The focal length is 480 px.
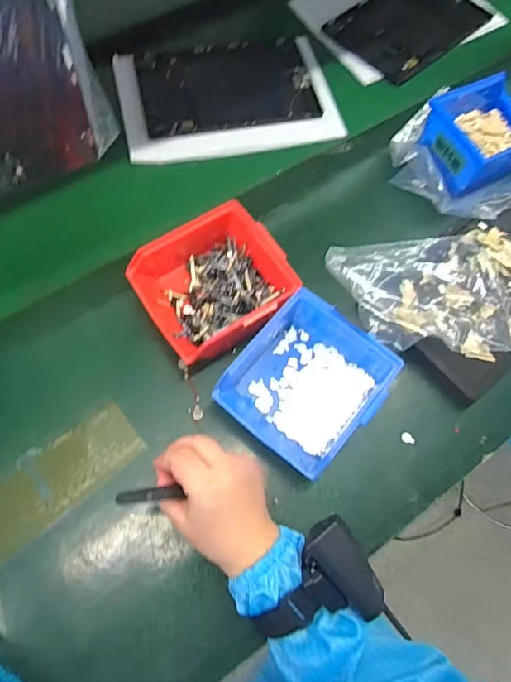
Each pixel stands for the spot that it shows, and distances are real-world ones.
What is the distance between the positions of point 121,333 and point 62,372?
68mm

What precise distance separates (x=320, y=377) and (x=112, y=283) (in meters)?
0.24

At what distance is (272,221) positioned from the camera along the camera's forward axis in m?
0.55

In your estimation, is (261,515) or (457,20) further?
(457,20)

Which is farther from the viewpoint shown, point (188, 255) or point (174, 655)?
point (188, 255)

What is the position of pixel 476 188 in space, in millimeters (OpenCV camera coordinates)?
(264, -182, 576)

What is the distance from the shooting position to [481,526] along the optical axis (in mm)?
1056

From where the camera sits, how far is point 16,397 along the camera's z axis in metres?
0.45

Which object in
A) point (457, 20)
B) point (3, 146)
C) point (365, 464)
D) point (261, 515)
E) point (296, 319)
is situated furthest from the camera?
point (457, 20)

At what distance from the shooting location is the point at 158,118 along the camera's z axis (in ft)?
2.02

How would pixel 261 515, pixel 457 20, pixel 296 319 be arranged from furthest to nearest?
pixel 457 20 → pixel 296 319 → pixel 261 515

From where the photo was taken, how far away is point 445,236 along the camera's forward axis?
0.56 meters

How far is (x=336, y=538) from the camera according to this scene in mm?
357

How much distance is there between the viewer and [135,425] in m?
0.45

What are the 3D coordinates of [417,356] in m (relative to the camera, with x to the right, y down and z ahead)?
(0.164, 0.015, 0.489)

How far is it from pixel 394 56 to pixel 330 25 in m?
0.11

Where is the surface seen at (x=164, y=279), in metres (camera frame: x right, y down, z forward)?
(-0.098, -0.067, 0.514)

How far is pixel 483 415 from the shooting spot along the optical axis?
0.48 metres

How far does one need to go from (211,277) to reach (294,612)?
322mm

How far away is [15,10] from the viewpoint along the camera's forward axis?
264 mm

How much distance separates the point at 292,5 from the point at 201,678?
0.85 meters

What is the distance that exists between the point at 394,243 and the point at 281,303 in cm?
17.9
